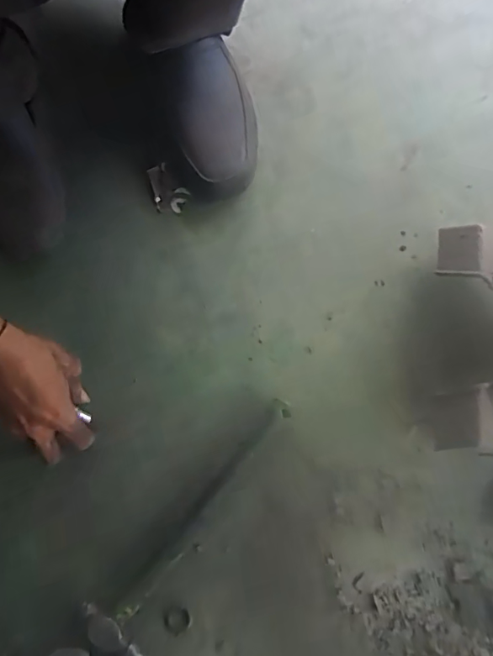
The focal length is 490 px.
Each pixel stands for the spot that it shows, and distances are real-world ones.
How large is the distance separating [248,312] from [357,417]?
0.516 feet

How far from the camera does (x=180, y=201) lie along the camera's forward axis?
0.536 m

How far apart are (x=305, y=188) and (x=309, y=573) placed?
0.406 meters

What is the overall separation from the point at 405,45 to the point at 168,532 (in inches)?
24.21

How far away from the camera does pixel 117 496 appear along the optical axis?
0.485 meters

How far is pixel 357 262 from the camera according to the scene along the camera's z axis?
0.546 metres

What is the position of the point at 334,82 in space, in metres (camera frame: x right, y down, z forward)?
(0.103, -0.293, 0.574)

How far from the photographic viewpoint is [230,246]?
0.538 meters

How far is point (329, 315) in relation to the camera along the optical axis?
0.532 metres

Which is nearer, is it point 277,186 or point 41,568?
point 41,568

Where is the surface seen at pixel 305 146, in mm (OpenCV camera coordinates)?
(68, -213, 563)

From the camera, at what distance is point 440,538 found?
19.95 inches

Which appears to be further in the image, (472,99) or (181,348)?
(472,99)

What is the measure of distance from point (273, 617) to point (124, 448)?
0.713ft

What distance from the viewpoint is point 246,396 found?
505 millimetres

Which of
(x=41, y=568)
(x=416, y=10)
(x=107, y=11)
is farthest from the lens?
(x=416, y=10)

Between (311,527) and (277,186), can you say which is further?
(277,186)

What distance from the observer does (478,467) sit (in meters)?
0.520

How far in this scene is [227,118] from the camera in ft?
1.669

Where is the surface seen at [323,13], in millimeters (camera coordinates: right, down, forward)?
(92, -383, 583)

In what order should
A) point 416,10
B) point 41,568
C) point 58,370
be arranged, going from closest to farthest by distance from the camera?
1. point 58,370
2. point 41,568
3. point 416,10

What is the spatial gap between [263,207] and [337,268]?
0.352ft

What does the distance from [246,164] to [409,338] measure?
25.5 cm
